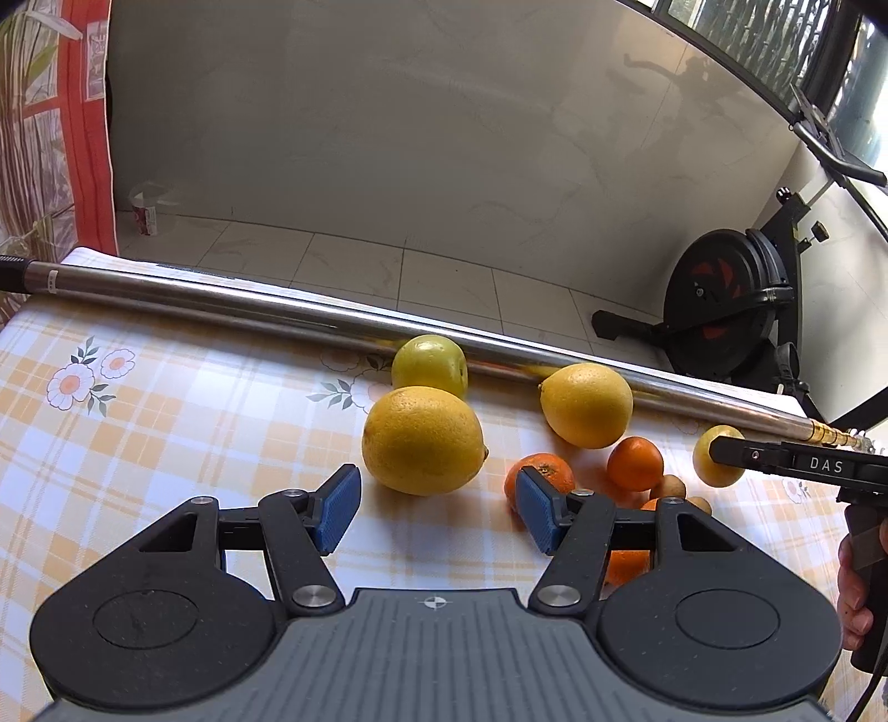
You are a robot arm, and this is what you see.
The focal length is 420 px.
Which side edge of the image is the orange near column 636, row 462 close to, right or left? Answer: Right.
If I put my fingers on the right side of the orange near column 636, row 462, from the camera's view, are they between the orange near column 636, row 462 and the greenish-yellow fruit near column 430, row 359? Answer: No.
